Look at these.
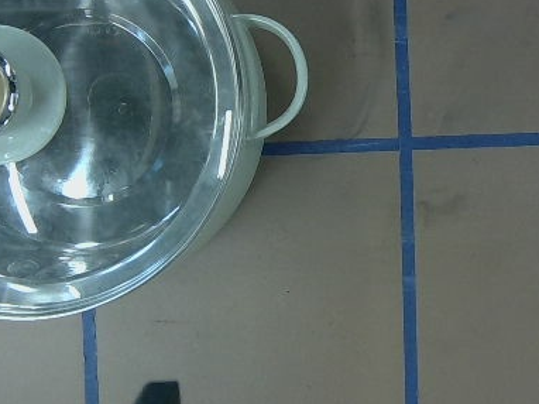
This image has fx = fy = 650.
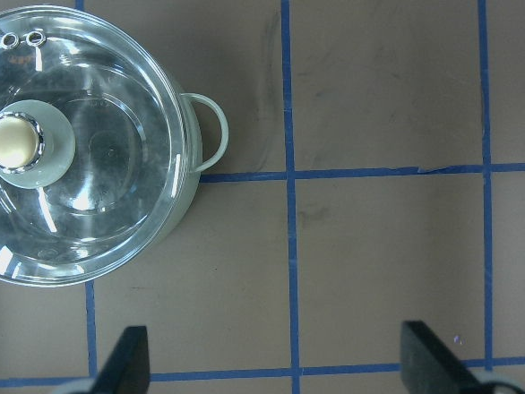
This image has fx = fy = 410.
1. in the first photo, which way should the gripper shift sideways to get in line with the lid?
left
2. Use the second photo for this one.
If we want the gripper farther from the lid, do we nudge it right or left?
right
